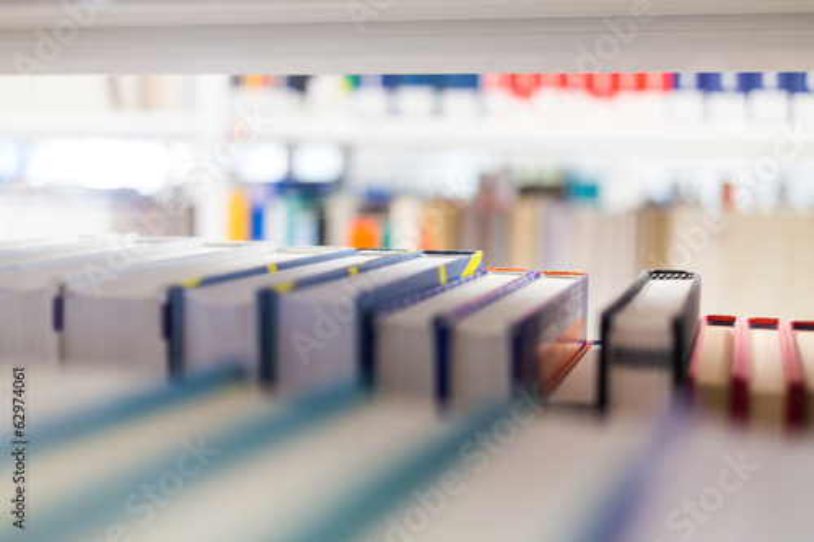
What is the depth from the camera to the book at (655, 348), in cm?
44.6
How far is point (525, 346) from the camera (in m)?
0.454
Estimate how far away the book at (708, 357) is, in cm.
44.9
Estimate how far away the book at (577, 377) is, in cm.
52.9
